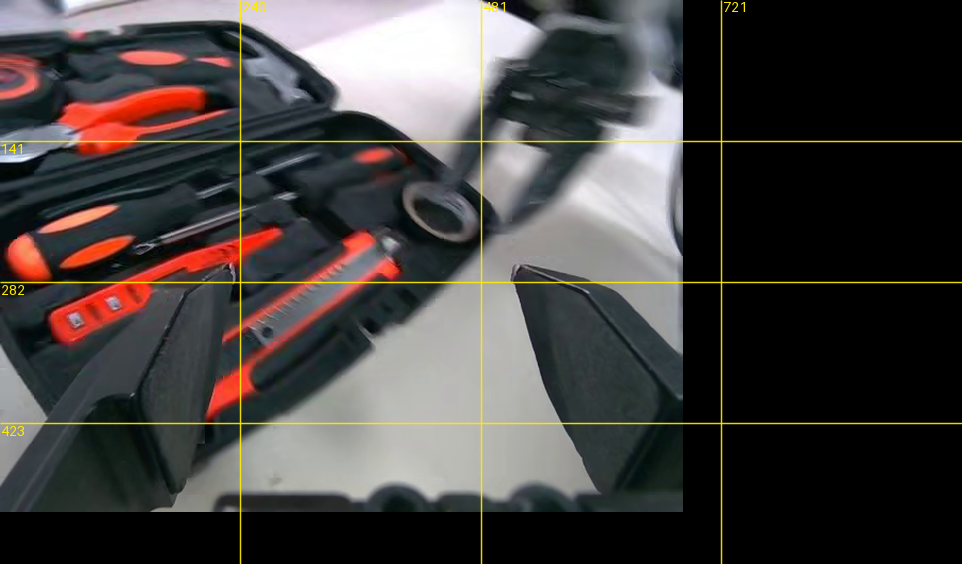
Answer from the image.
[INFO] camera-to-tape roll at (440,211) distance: 9.5 inches.
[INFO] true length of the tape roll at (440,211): 1.9 inches.
